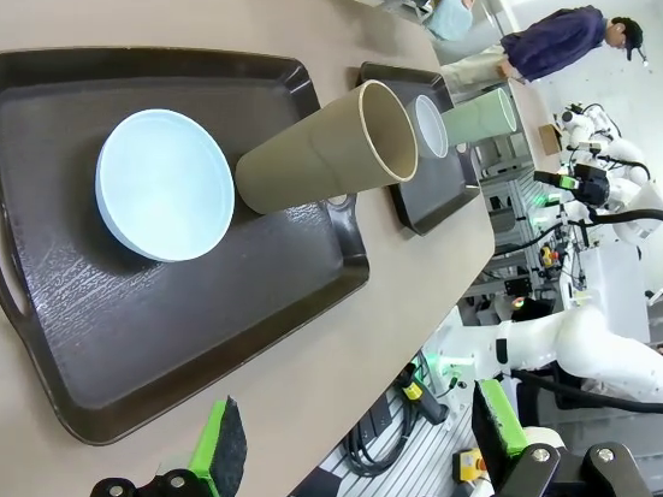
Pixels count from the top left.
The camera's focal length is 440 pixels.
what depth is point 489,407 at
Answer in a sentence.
In this image, the depth of point 489,407 is roughly 107 millimetres.

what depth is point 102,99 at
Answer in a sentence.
In this image, the depth of point 102,99 is roughly 316 millimetres.

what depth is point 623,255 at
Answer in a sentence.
In this image, the depth of point 623,255 is roughly 2132 millimetres.

